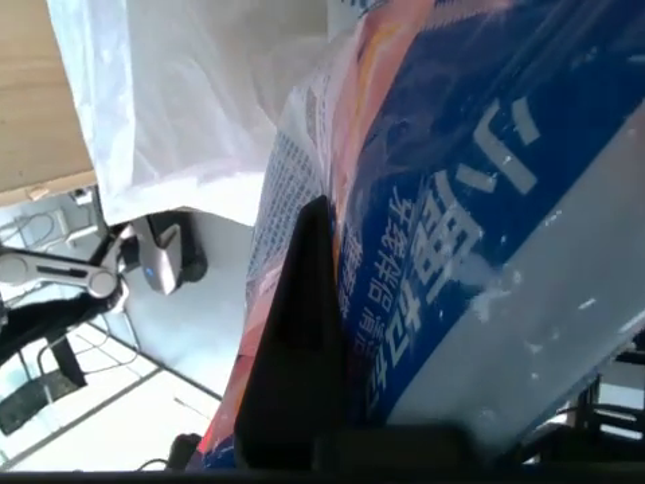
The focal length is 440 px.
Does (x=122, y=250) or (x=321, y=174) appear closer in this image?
(x=321, y=174)

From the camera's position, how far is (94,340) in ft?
10.319

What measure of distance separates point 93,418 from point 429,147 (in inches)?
119.45

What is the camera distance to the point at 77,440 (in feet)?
7.994

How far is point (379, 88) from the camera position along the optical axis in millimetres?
83

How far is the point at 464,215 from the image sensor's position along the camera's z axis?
6.1 centimetres

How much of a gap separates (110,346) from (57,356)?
0.380m

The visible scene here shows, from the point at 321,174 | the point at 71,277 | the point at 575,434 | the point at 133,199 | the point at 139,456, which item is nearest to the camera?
the point at 321,174

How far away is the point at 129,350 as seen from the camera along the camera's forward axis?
3.035 metres

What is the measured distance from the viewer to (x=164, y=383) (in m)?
2.738

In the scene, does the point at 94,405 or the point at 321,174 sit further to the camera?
the point at 94,405

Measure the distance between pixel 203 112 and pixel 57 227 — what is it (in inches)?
102.92

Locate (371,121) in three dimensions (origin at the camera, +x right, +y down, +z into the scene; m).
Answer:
(0.009, -0.023, 0.083)

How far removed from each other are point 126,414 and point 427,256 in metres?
2.954

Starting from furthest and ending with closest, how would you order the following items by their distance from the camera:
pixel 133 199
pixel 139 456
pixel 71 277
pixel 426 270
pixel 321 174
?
1. pixel 139 456
2. pixel 71 277
3. pixel 133 199
4. pixel 321 174
5. pixel 426 270

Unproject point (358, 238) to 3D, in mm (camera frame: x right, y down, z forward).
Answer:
(7, -1, 82)

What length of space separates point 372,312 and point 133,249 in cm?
197.3

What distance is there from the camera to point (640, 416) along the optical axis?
66.8cm

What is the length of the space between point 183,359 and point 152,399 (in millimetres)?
346

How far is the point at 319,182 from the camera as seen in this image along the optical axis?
0.117 m

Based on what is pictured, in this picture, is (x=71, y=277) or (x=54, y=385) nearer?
(x=71, y=277)

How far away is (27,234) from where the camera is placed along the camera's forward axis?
2.456m

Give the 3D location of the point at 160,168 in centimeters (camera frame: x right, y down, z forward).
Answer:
(-11.8, -5.4, 31.2)
